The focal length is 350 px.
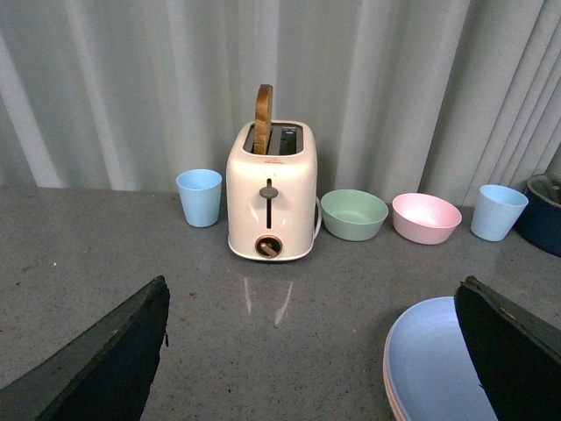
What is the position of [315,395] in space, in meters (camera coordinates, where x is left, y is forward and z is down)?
(-0.037, 0.366, 0.189)

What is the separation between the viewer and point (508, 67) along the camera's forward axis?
0.565 meters

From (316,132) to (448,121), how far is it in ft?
0.808

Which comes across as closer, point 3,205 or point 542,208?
point 542,208

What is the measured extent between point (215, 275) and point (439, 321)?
31.3 centimetres

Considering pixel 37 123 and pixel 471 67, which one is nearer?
pixel 471 67

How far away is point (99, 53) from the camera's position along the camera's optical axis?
579 mm

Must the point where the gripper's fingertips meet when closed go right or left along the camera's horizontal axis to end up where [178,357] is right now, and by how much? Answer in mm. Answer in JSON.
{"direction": "left", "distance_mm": 126}

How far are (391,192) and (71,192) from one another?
0.669 meters

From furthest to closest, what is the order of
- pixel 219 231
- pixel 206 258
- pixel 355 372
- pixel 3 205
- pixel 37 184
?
1. pixel 37 184
2. pixel 3 205
3. pixel 219 231
4. pixel 206 258
5. pixel 355 372

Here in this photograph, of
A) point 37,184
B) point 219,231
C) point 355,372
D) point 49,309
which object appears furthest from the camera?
point 37,184

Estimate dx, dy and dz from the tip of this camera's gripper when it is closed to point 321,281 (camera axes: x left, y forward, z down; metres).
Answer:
(-0.052, 0.419, 0.077)

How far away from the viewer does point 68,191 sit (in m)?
0.739

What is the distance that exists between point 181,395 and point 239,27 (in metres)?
0.552

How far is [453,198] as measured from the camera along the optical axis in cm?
72.1

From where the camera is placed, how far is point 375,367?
39.7cm

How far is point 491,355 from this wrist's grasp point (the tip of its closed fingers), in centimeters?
4.8

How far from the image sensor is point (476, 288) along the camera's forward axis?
0.303 ft

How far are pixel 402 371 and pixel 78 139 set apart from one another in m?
0.714

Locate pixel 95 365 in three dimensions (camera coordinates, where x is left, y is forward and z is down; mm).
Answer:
(35, 65, 28)

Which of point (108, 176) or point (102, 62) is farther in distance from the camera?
point (108, 176)

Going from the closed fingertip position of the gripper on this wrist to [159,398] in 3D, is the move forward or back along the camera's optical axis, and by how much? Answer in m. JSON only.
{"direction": "forward", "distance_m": 0.255}

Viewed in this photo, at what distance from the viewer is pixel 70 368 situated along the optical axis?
2.51 inches

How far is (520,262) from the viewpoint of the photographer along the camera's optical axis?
579mm

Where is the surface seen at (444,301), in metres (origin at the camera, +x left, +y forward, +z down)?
(-0.207, 0.438, 0.108)

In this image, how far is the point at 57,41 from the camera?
0.602 meters

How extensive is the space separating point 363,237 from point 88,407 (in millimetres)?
575
